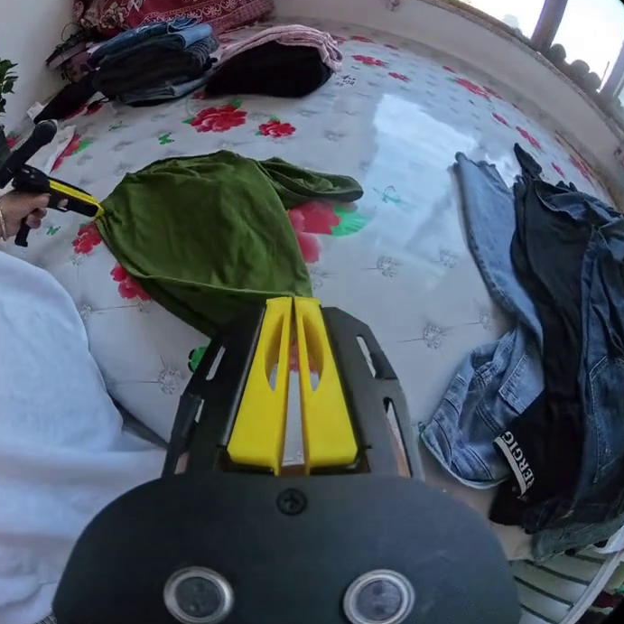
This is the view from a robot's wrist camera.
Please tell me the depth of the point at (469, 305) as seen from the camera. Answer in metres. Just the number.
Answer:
0.345
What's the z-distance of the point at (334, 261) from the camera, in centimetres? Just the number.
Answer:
34.1
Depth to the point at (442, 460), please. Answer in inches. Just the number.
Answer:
9.1
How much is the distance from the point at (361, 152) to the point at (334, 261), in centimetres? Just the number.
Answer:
27.0
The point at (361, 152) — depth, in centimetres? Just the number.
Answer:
43.7
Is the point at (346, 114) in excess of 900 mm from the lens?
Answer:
no
